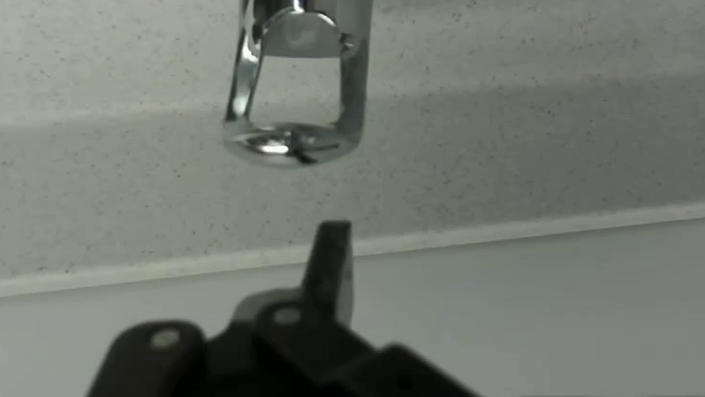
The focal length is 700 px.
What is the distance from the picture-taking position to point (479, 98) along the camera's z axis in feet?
1.308

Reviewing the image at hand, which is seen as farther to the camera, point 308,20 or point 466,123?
point 466,123

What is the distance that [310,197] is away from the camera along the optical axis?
356 mm

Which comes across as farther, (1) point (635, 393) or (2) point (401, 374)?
(1) point (635, 393)

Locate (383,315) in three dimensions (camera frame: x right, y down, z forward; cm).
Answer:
(1.5, 5.4, 32.5)

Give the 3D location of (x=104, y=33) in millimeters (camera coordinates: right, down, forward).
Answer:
(-121, -81, 346)

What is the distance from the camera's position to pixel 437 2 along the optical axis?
350 millimetres

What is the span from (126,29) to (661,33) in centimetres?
29.0

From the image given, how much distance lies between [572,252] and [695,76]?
15.7 cm

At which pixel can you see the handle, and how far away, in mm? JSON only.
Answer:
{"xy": [302, 39], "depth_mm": 207}

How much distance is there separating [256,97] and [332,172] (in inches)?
6.88

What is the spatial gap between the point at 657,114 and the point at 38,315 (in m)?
0.337

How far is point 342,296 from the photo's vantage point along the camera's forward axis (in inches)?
5.29

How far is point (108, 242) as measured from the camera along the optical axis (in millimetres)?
340

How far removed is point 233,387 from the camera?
11.6 centimetres

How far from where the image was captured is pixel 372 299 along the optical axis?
1.083 feet

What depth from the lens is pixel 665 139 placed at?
37.8cm
